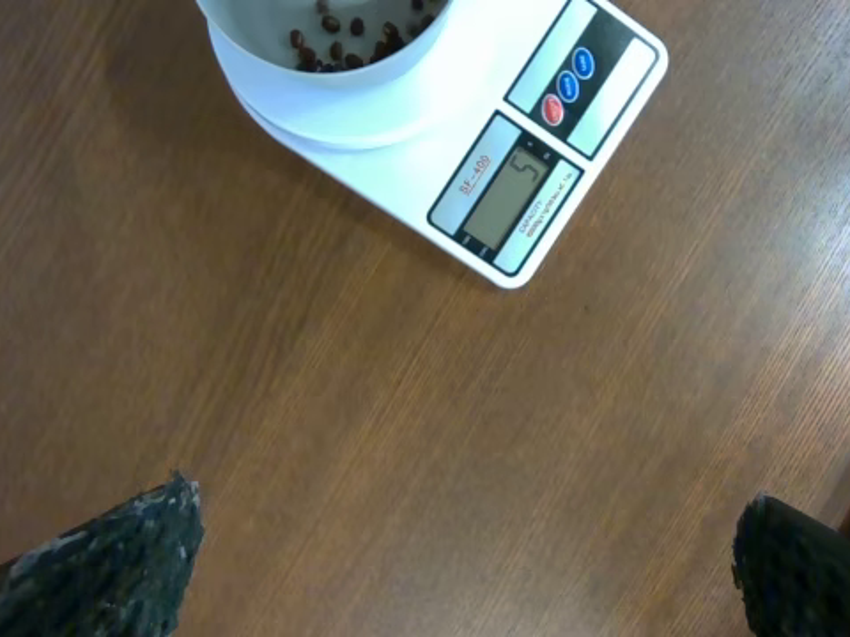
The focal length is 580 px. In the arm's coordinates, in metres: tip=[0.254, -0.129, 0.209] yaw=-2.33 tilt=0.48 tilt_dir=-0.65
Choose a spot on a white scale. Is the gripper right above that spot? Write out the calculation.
White scale: pixel (470, 144)
Going straight down, the gripper lands at: (497, 391)
Error right in the image ≈ -0.015 m
Error up in the image ≈ 0.128 m
Image right, in the arm's axes = (cos(yaw), sin(yaw)) = (cos(-2.33), sin(-2.33)) = (-0.688, -0.725)
Image up, in the arm's axes = (-sin(yaw), cos(yaw)) = (0.725, -0.688)
Move = error right · image right + error up · image up = -0.015 · (-0.688, -0.725) + 0.128 · (0.725, -0.688) = (0.103, -0.077) m
Target = tip + move = (0.254, -0.129) + (0.103, -0.077) = (0.357, -0.206) m
Distance to move = √(0.103² + (-0.077)²) = 0.129 m
Lined up (within 0.02 m)? 0.129 ≥ 0.02, so no
